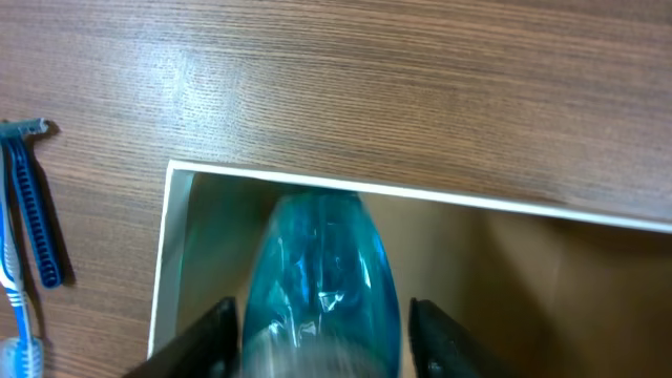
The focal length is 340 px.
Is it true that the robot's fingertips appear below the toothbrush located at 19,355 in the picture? No.
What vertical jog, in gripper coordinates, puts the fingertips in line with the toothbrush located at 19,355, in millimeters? Move the gripper 126 millimeters down.
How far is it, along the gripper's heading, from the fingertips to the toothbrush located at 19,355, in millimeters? 87 millimeters from the fingertips.
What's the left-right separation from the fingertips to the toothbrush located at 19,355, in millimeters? It's 211 millimeters left.
